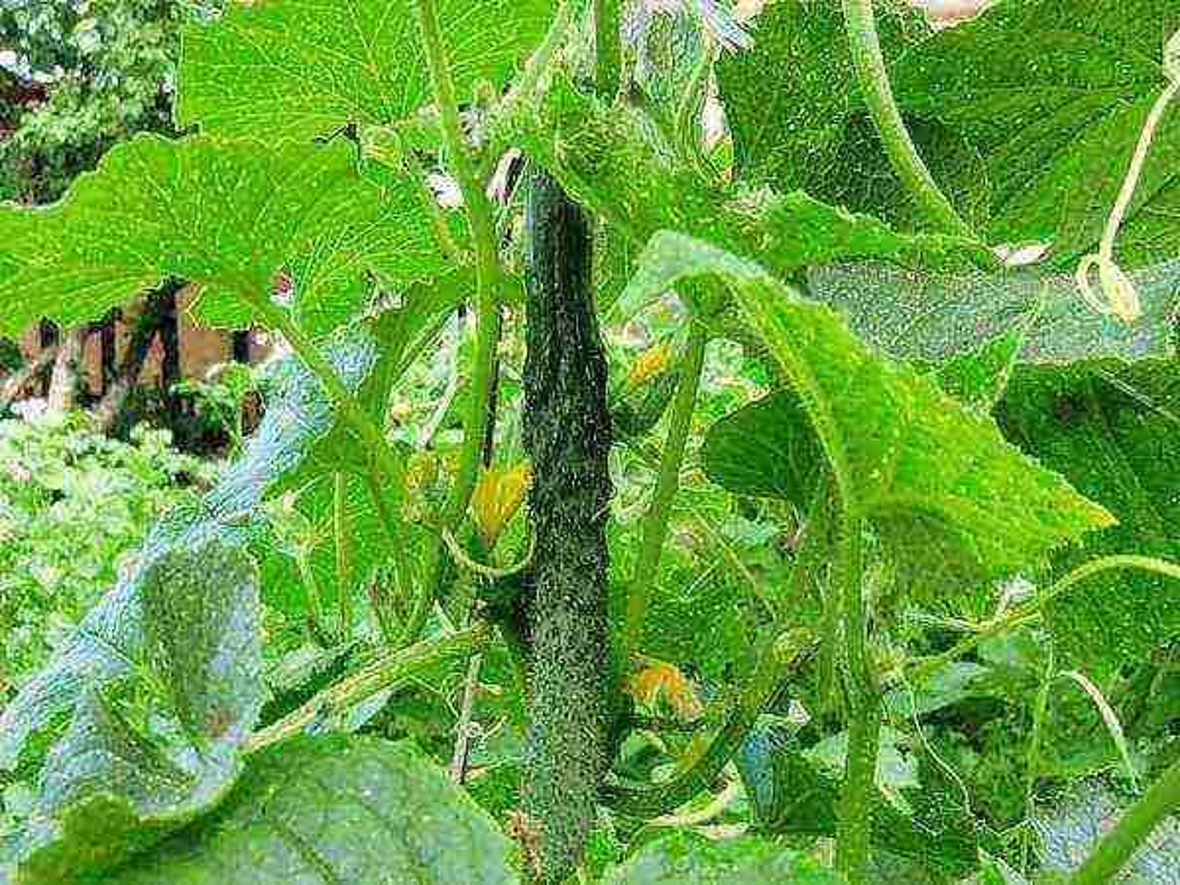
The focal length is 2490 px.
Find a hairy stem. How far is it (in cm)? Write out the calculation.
Pixel: (663, 492)
Edges: (628, 653), (703, 327)
Apparent size = √((703 − 628)² + (653 − 327)²) = 335 px
True size ≈ 14.3 cm
Distance = focal length × true size ÷ apparent size = 2490 × 14.3 ÷ 335 = 106.3 cm
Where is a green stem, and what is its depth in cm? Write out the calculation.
Pixel: (360, 427)
Edges: (266, 301), (415, 636)
Apparent size = √((415 − 266)² + (636 − 301)²) = 367 px
True size ≈ 15.8 cm
Distance = focal length × true size ÷ apparent size = 2490 × 15.8 ÷ 367 = 107.2 cm
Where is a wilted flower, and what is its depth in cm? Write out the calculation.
Pixel: (498, 498)
Edges: (480, 537), (522, 461)
Apparent size = √((522 − 480)² + (537 − 461)²) = 87 px
True size ≈ 3.8 cm
Distance = focal length × true size ÷ apparent size = 2490 × 3.8 ÷ 87 = 108.8 cm
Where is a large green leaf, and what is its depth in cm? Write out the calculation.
Pixel: (701, 205)
Edges: (500, 122), (964, 264)
Apparent size = √((964 − 500)² + (264 − 122)²) = 485 px
True size ≈ 17.6 cm
Distance = focal length × true size ÷ apparent size = 2490 × 17.6 ÷ 485 = 90.4 cm
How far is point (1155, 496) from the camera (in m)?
1.070
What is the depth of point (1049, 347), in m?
0.950
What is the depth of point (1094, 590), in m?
1.119
